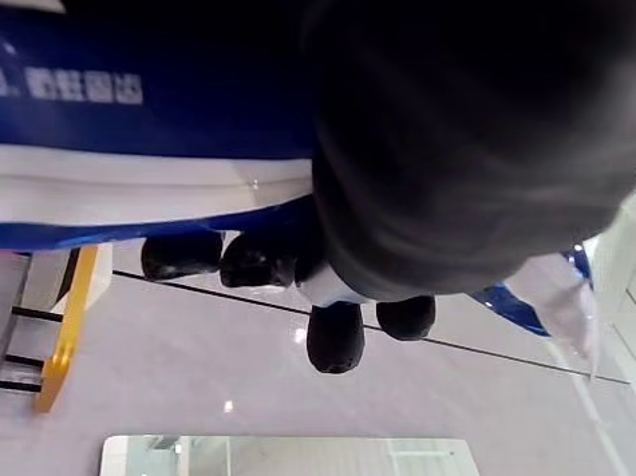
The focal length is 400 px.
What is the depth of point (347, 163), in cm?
7.3
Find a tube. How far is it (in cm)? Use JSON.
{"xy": [83, 151], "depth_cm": 6.6}
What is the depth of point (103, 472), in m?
0.375
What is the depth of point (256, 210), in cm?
9.5
